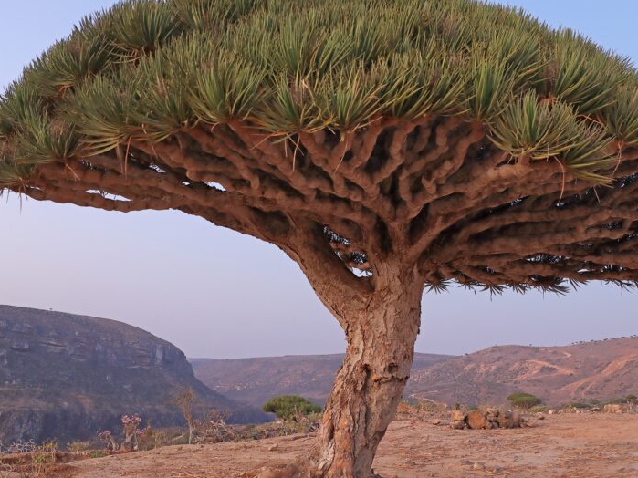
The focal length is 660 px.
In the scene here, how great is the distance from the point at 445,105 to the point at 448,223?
1.93m

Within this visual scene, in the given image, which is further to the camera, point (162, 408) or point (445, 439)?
point (162, 408)

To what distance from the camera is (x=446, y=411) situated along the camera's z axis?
15883 mm

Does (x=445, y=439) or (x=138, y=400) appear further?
(x=138, y=400)

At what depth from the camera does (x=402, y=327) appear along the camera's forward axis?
6.77m

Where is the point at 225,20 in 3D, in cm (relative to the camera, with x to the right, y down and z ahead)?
(-83, -196, 593)

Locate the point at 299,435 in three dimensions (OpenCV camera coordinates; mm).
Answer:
(-349, 3700, 12493)

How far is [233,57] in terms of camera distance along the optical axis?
4.60 meters

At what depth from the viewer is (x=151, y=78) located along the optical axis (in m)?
4.93

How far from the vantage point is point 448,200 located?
19.5 feet

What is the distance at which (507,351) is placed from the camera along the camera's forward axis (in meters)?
45.9

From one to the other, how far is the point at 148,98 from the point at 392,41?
1.83m

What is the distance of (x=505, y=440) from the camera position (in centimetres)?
1117

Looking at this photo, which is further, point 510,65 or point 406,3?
point 406,3

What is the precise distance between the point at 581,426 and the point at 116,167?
10.5 m

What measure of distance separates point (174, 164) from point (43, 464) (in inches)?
206

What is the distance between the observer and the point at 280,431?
13.5 meters

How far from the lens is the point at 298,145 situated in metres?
4.92

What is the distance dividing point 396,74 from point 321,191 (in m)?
1.53

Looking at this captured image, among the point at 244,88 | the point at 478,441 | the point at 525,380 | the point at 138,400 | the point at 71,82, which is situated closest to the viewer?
the point at 244,88

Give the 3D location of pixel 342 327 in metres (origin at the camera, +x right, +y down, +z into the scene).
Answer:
(0.26, 0.95, 7.14)

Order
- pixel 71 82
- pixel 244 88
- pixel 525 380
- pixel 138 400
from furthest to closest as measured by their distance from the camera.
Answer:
pixel 525 380 → pixel 138 400 → pixel 71 82 → pixel 244 88

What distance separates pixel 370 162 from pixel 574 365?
3909cm
